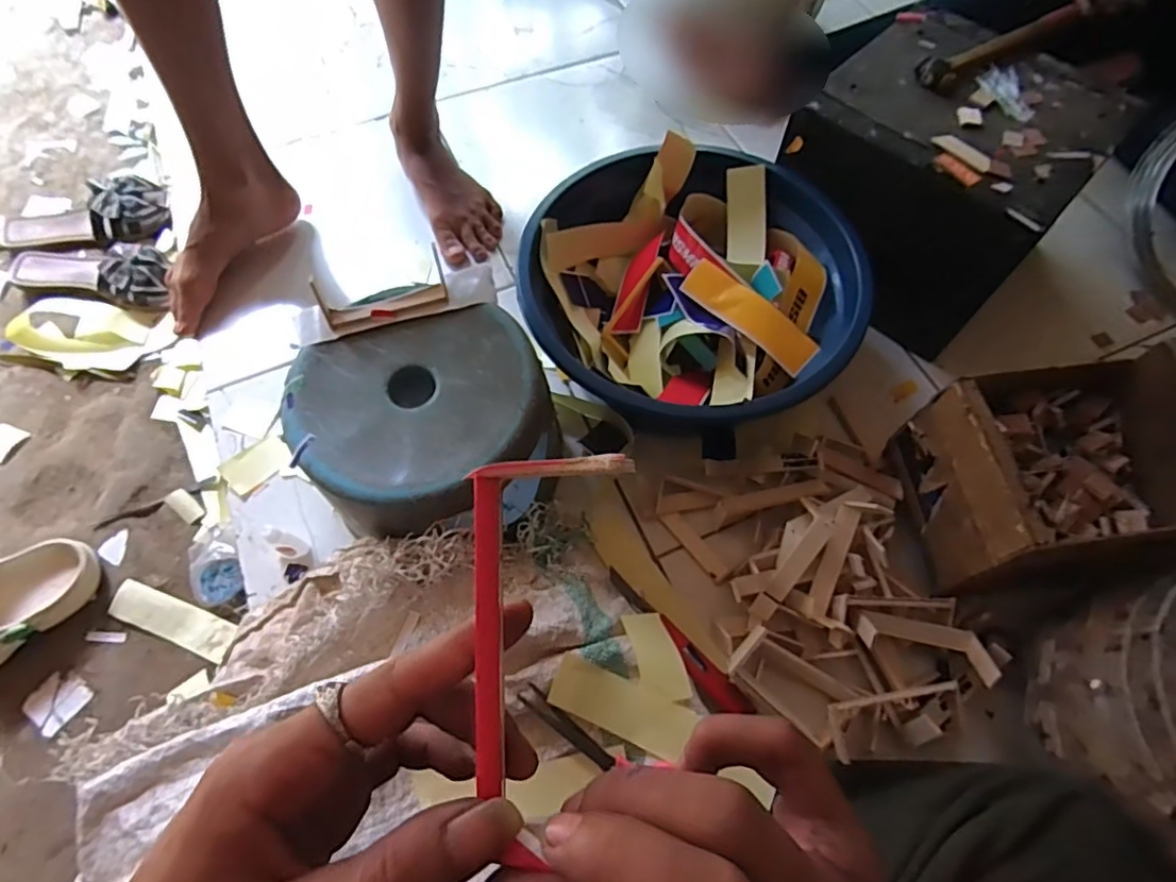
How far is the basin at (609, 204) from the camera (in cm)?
68.8
